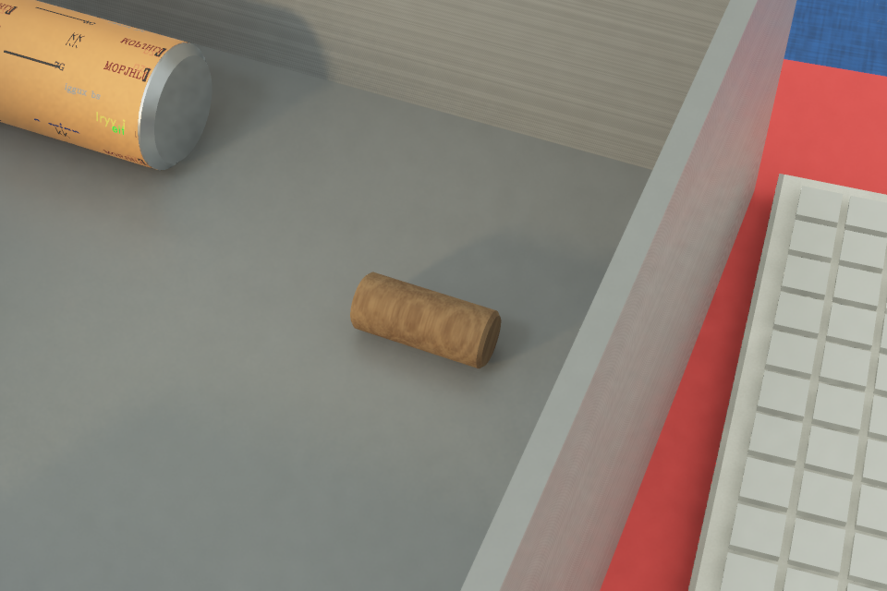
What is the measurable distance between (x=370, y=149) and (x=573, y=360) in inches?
11.76

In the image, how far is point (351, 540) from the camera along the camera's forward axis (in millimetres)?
468

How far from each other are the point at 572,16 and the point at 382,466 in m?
0.19

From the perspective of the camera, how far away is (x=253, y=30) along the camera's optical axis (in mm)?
612

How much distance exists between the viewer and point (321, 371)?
51.4 centimetres

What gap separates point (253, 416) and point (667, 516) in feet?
0.49

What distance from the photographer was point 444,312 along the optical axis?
0.50 m

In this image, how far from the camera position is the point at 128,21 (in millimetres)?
642

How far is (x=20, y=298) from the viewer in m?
0.54

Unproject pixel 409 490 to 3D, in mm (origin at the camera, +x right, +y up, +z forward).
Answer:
(-12, -67, 480)

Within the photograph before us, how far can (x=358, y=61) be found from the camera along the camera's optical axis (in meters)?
0.60

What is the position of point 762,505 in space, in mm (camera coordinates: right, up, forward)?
(105, -69, 461)

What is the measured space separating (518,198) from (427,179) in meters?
0.04

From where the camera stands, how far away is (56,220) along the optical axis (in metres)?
0.56

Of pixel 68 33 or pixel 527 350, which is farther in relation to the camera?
pixel 68 33

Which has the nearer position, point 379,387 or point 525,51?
point 379,387

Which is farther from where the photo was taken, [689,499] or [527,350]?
[527,350]
